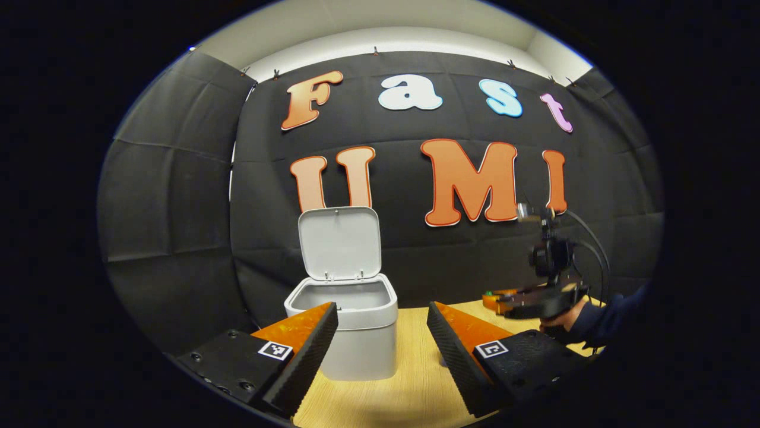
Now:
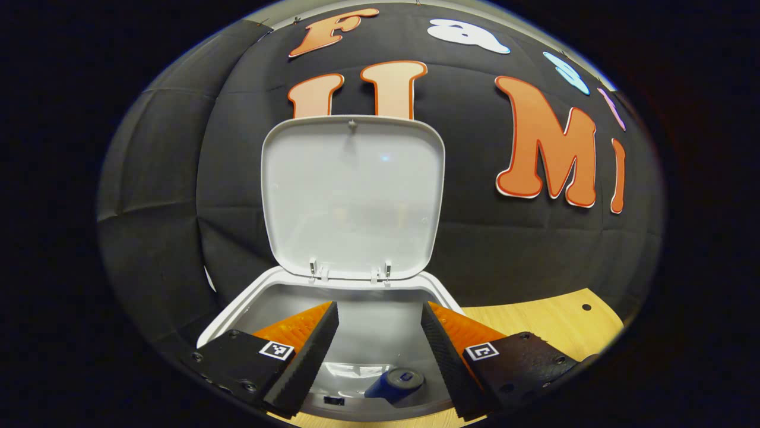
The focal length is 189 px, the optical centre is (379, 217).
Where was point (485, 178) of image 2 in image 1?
[418, 218]
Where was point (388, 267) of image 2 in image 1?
[361, 272]
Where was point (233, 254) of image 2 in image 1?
[261, 282]
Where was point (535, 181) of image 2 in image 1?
[454, 213]
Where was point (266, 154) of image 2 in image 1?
[300, 228]
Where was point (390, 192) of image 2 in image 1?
[356, 238]
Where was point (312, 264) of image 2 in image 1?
[326, 274]
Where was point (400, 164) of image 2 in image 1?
[359, 226]
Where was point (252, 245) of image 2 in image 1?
[277, 275]
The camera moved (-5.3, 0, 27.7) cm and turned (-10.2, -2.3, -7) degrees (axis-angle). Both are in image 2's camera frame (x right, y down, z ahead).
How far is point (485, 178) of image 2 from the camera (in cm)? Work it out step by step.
In image 1: (418, 218)
Lens distortion: too large to triangulate
Estimated depth ≈ 32.8 cm
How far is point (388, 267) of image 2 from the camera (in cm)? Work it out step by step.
In image 1: (361, 272)
Lens distortion: too large to triangulate
Estimated depth ≈ 23.5 cm
